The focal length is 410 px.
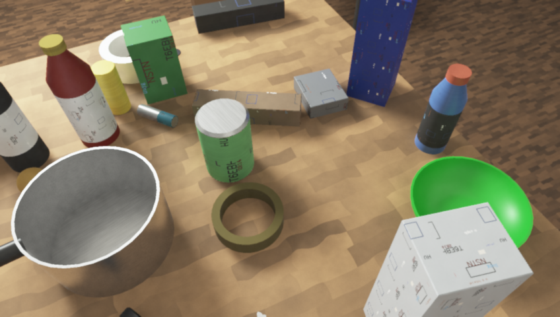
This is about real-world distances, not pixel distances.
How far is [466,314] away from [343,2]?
96.69 inches

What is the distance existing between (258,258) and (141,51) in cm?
37.2

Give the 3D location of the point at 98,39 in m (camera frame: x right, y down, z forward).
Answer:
(-1.043, -0.683, 2.333)

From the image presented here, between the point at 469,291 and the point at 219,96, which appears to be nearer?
the point at 469,291

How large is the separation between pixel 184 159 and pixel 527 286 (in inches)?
19.99

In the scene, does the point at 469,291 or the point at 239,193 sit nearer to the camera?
the point at 469,291

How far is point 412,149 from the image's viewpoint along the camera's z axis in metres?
0.652

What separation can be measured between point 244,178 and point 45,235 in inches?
10.92

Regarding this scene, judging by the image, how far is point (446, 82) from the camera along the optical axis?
1.828 ft

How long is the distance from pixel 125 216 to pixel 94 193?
62 millimetres

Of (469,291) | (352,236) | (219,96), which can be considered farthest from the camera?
(219,96)

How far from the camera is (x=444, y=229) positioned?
322 mm

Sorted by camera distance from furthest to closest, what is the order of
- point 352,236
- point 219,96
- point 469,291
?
point 219,96, point 352,236, point 469,291

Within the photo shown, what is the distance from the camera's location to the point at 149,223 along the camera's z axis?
1.543 ft

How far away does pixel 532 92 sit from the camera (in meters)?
2.006

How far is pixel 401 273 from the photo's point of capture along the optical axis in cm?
35.1

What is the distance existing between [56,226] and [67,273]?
0.461 feet

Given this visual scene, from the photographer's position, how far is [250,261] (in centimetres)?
53.6

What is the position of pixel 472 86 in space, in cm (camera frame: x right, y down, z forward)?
(96.5, -36.2, 204.0)

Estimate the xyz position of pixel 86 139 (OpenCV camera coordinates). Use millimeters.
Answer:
(-307, -30, 646)

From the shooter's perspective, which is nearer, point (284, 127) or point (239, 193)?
point (239, 193)

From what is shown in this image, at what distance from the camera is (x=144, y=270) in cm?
50.8

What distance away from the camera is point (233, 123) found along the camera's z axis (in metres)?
0.543
